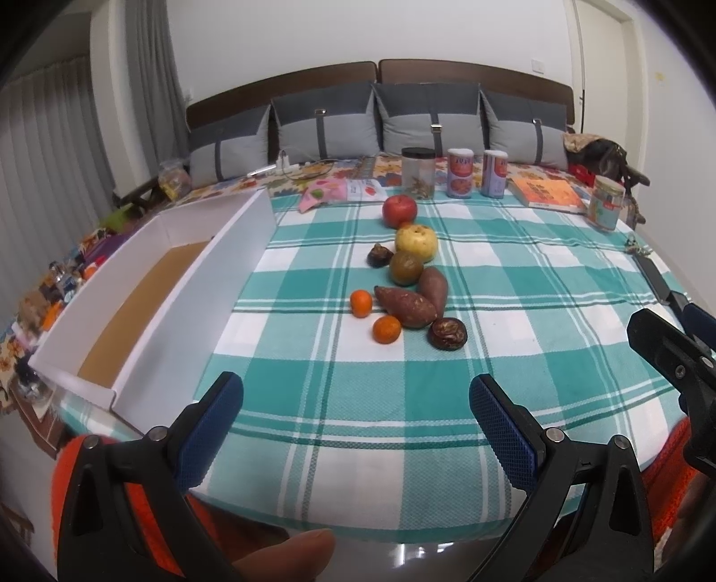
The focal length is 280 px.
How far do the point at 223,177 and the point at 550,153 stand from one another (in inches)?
72.95

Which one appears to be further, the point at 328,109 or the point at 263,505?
the point at 328,109

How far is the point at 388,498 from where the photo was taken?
182 millimetres

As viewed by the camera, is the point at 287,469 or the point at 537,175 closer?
the point at 287,469

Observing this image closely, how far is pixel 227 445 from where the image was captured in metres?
0.226

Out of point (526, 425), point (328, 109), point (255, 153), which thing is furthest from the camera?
point (255, 153)

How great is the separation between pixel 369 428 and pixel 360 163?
1.236 metres

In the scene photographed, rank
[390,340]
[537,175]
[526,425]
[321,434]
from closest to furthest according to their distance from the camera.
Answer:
1. [526,425]
2. [321,434]
3. [390,340]
4. [537,175]

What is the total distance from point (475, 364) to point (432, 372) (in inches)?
1.92

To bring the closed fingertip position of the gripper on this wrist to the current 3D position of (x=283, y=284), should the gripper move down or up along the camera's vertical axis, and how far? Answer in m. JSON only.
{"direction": "up", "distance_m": 0.052}

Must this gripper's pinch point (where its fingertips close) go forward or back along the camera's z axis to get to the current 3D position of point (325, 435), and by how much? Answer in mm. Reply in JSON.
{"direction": "forward", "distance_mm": 102}

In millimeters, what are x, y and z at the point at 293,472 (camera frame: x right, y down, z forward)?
(-54, 157, 205)

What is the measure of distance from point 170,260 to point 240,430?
1.546 feet

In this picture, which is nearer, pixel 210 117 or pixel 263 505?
pixel 263 505

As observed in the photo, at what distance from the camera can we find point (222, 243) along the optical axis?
352 millimetres

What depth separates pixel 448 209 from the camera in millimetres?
568

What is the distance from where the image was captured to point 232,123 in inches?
50.09

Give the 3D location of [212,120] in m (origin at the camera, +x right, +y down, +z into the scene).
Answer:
(-0.915, -1.129, 1.341)

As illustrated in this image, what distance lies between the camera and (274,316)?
0.365 m

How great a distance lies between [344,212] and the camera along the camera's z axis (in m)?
0.601

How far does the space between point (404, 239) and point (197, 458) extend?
38.0 centimetres

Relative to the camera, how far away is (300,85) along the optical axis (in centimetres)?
122.3

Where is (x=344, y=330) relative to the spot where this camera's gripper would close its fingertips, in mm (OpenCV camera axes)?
(-12, 7, 202)

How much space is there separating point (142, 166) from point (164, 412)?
191.2cm

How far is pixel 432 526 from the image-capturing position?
15.6 cm

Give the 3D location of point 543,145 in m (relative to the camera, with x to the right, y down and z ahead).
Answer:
(1.032, -0.820, 1.075)

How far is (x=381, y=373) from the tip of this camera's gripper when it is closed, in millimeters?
159
